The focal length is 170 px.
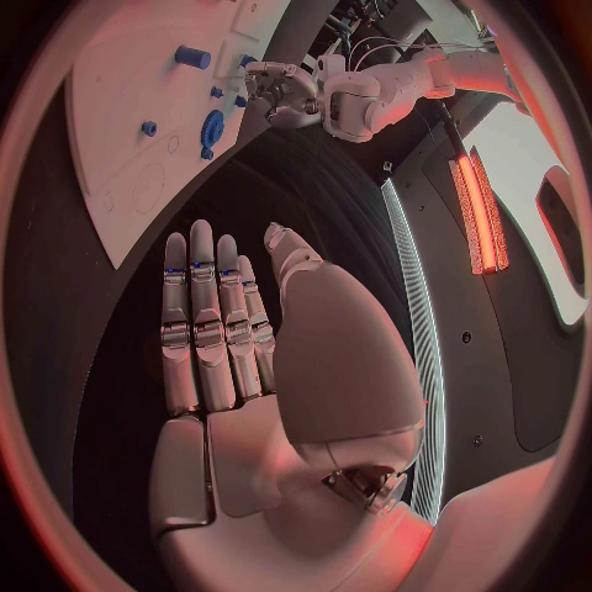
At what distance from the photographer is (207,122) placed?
21.1 centimetres

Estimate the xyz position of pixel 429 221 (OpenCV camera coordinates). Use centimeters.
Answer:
(148.7, -63.5, 135.3)

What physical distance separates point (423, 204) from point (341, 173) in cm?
106.2

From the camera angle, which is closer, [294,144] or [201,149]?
[201,149]

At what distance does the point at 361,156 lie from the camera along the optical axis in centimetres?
203.1

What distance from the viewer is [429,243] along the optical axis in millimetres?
1315

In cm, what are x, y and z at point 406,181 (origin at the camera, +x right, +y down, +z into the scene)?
(160.5, -126.5, 178.7)

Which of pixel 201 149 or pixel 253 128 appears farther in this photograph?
pixel 253 128

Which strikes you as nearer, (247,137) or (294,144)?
(247,137)

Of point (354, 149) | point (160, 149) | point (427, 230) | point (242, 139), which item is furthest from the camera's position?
point (354, 149)

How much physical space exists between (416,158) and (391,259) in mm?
1530

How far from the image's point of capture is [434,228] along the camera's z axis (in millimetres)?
1282

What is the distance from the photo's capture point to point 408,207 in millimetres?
1673

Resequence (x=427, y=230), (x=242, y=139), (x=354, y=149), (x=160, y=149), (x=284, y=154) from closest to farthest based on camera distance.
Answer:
(x=160, y=149) < (x=242, y=139) < (x=284, y=154) < (x=427, y=230) < (x=354, y=149)

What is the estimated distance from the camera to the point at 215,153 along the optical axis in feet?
1.019

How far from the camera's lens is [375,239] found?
133.9cm

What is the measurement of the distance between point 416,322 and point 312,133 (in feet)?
6.036

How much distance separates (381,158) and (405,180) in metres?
0.465

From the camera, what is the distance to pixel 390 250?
1.500 metres

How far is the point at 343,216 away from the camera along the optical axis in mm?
1112

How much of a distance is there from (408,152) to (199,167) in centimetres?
288.4

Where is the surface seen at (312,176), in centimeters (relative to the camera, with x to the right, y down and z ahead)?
(15.1, -66.2, 104.8)

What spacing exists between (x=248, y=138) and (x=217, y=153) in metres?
0.215
